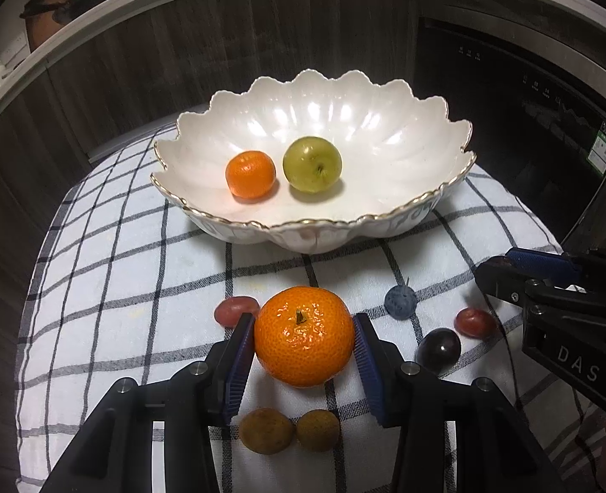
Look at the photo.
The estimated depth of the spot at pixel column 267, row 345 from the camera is 10.0 cm.
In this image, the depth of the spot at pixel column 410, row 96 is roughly 24.3 cm.
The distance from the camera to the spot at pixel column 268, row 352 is 9.9 cm.
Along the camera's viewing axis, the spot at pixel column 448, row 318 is 14.7 cm out.
